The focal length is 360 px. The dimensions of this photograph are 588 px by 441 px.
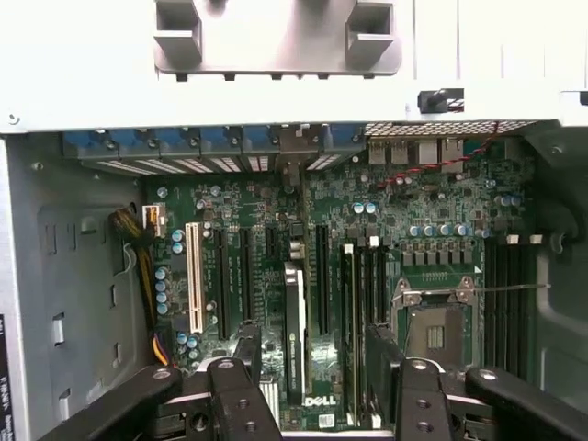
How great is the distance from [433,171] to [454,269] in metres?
0.085

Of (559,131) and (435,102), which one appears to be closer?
(435,102)

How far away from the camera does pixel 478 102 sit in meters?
0.146

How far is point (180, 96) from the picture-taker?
0.137 meters

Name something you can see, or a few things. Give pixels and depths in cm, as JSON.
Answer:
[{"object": "gpu", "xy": [294, 322], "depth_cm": 22.9}]

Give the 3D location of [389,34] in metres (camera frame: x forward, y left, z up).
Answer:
(0.268, -0.072, 0.142)

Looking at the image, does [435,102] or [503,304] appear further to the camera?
[503,304]

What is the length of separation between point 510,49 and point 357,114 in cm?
26.6

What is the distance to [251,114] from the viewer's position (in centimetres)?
13.9

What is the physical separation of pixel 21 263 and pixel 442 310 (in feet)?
0.948

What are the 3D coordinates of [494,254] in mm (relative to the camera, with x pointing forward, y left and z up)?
(302, -170, -24)

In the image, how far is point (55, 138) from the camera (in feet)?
0.556

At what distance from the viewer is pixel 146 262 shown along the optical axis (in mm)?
271

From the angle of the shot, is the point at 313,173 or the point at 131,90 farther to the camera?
the point at 313,173

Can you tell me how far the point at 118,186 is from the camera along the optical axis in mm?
241

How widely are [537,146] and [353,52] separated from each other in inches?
6.06

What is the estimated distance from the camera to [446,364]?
30.5cm

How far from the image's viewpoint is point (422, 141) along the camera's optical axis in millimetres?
269
